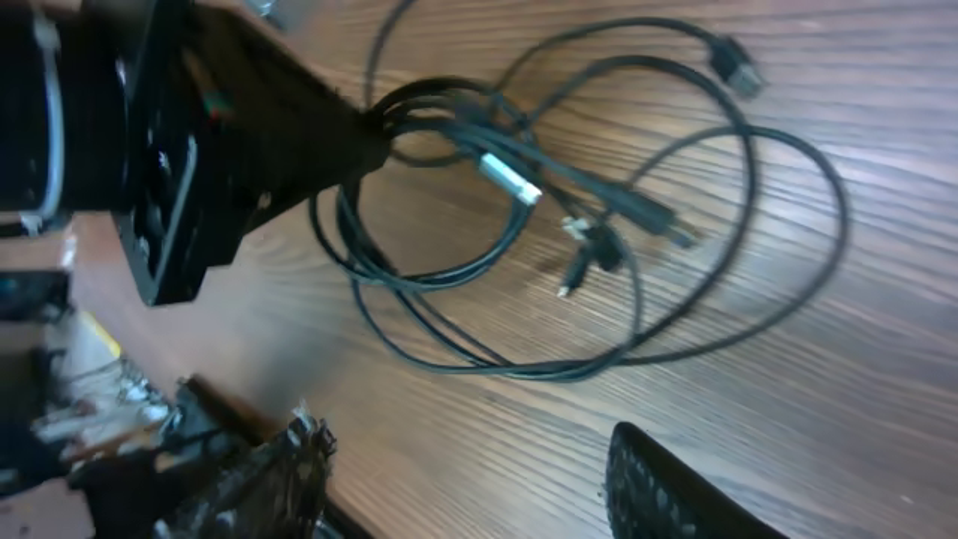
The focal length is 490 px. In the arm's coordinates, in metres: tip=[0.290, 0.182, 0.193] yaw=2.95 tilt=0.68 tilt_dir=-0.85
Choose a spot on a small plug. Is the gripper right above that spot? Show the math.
Small plug: at (734, 66)
Spot straight below the gripper: (676, 321)
Offset right in the image ≈ 0.025 m
Offset up in the image ≈ 0.132 m
Image right, in the arm's axes = (cos(yaw), sin(yaw)) = (cos(2.95), sin(2.95)) = (-0.982, 0.190)
Image up, in the arm's axes = (-sin(yaw), cos(yaw)) = (-0.190, -0.982)
Move = offset right · image right + offset up · image up = 0.025 · (-0.982, 0.190) + 0.132 · (-0.190, -0.982) = (-0.050, -0.125) m
Target = tip + move = (0.290, 0.182) + (-0.050, -0.125) = (0.240, 0.057) m
Distance to move = √((-0.050)² + (-0.125)²) = 0.135 m
Lined up (within 0.02 m)? 0.135 ≥ 0.02, so no
